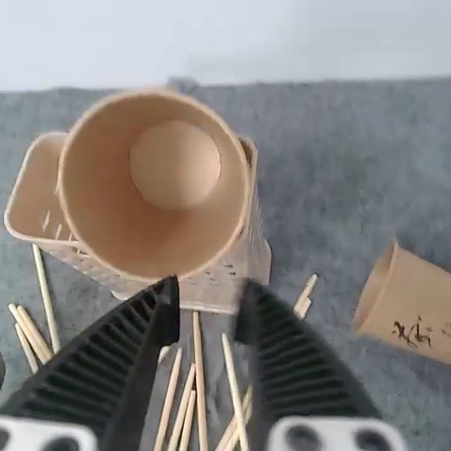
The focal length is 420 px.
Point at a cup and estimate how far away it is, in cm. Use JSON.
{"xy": [428, 314], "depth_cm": 27.8}
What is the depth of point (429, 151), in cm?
39.5
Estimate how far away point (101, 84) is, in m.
0.489
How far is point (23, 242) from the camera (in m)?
0.447
